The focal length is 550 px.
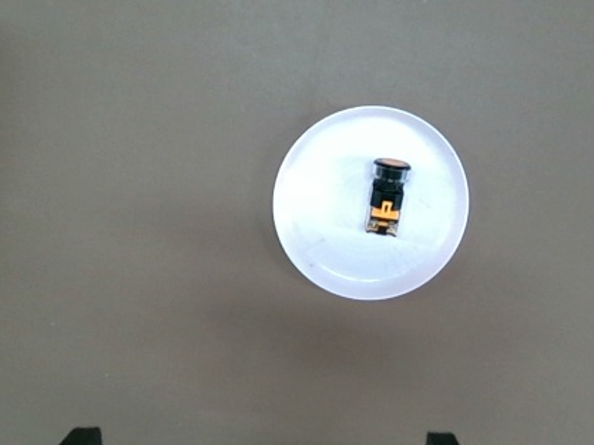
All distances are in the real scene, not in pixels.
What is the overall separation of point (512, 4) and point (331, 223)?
26.0 centimetres

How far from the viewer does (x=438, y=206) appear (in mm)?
533

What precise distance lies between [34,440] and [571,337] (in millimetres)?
592

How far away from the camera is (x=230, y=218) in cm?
55.4

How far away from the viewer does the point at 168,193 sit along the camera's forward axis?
55.3cm

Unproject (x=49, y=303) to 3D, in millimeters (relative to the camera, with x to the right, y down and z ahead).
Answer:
(-262, 85, 581)

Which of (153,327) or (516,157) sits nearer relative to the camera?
(516,157)

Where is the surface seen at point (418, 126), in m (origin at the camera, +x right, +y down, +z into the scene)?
(0.113, -0.089, 0.515)

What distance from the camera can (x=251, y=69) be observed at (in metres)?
0.529

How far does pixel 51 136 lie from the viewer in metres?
0.551

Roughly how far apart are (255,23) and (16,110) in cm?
25.1

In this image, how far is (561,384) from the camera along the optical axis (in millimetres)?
562

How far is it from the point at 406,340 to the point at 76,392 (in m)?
0.362

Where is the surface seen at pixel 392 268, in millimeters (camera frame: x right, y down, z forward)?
(95, 46, 546)

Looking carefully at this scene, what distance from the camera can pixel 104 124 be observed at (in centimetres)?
54.6

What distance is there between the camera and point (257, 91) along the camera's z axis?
53.2 cm

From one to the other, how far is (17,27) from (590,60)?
541 millimetres

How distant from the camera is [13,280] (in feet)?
1.899

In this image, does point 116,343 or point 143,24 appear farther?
point 116,343

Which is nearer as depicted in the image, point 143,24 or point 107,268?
point 143,24

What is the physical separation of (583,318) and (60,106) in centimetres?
56.3
